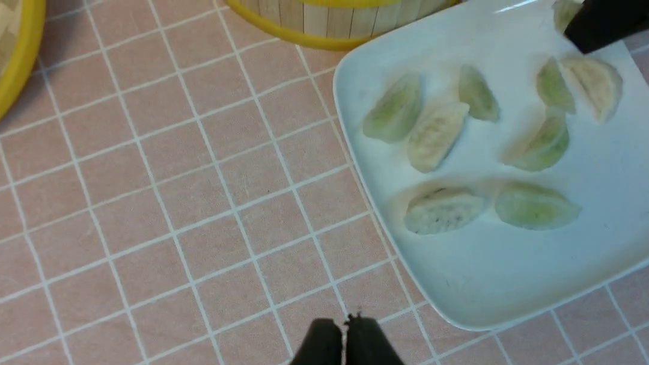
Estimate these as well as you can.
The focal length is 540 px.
[request] Test: the pale green dumpling @ (x=391, y=118) width greater than 0.07 metres? Write 1 for yes and 0 for no.
[reply] 0
[request] The basket @ (x=327, y=24) — depth?
[reply] around 0.405 metres
[request] How far does the camera sit from the pale green dumpling @ (x=391, y=118)?
[reply] around 0.409 metres
[request] What's the straight distance from the basket @ (x=327, y=24) over to the plate @ (x=495, y=272)?
[reply] around 0.223 metres
